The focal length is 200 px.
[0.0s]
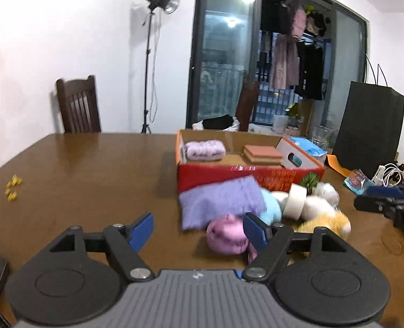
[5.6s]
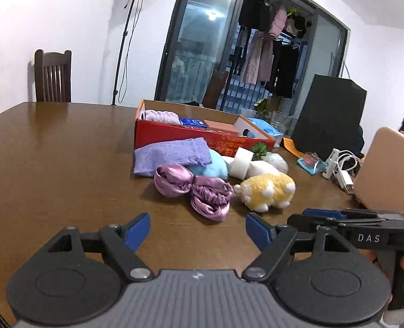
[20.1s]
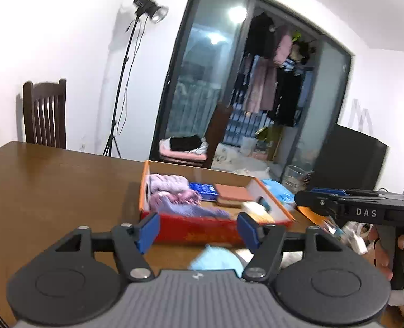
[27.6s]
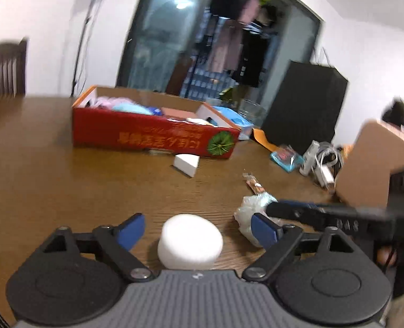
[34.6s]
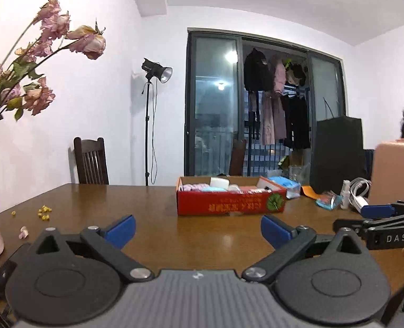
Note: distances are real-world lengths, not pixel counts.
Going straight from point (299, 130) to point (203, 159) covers 84.3in.
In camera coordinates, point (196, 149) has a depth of 91.0in.
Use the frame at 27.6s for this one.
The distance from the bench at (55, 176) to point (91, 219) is 3.8in.
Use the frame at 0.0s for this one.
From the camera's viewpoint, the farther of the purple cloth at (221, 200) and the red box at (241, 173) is the red box.
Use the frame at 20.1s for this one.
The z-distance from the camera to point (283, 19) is 76.8in.
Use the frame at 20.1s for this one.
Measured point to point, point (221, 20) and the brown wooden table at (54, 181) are 82.1in apart.
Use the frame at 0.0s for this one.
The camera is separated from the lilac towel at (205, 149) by 20.2in.
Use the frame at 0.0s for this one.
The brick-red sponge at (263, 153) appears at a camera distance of 21.0in.
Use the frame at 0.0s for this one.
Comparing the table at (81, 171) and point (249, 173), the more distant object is the table at (81, 171).
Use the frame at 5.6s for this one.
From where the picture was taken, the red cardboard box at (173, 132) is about 15.3in away.
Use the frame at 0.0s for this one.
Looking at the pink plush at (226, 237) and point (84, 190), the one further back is point (84, 190).
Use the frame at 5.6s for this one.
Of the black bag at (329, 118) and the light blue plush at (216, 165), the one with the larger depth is the black bag.
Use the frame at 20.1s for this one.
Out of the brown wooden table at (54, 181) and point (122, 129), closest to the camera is the brown wooden table at (54, 181).
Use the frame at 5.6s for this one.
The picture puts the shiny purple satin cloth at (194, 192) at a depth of 11.2in.
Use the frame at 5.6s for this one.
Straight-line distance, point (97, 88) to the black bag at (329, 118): 74.7in.
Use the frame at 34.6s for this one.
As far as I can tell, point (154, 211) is 22.1in from the camera.
